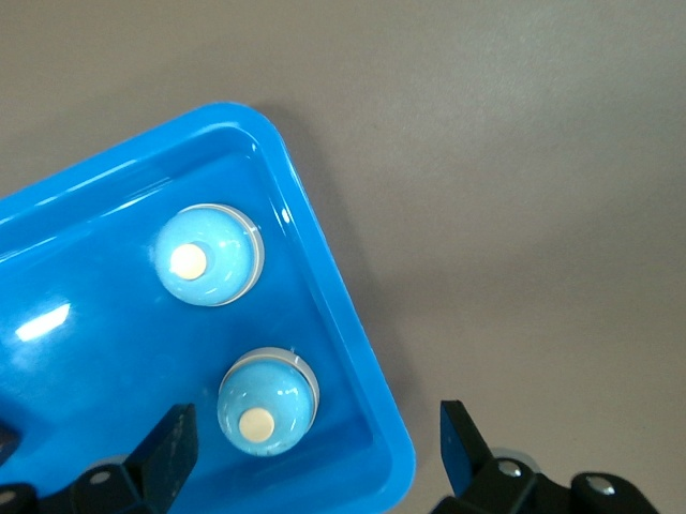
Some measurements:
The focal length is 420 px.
Who's farther from the camera here, point x=600, y=495 or point x=53, y=439?
point x=53, y=439

Let me know the depth of point x=312, y=433.
about 28.3cm

How far away does point x=354, y=167 sit from the point where this was shot?
about 26.2cm

distance from point x=312, y=433 to point x=405, y=256?
about 13.6cm

depth from camera for point x=146, y=263
about 27.3cm

